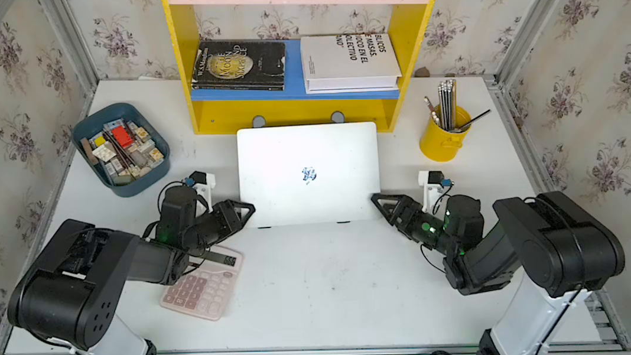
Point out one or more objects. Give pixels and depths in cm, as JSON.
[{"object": "black book gold emblem", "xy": [219, 65], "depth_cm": 104.2}, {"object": "white paperback book", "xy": [328, 64], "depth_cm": 101.1}, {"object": "yellow pencil cup", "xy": [439, 144], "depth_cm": 100.1}, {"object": "teal bin of blocks", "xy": [121, 145], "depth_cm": 104.3}]
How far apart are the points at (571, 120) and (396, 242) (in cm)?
52.3
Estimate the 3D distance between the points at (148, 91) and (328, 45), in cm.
54.0
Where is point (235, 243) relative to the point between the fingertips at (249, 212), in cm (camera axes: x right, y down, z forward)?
-2.9, 6.6, 0.1
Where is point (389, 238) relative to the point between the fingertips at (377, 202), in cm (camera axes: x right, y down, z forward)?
2.3, 7.7, -0.7
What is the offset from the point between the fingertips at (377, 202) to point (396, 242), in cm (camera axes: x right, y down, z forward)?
3.6, 8.3, -1.5
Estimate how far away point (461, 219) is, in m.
0.75
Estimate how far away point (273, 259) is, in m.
0.90
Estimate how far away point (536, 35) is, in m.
1.13
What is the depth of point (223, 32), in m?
1.17
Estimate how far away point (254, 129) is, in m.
0.94
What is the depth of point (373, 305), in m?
0.85
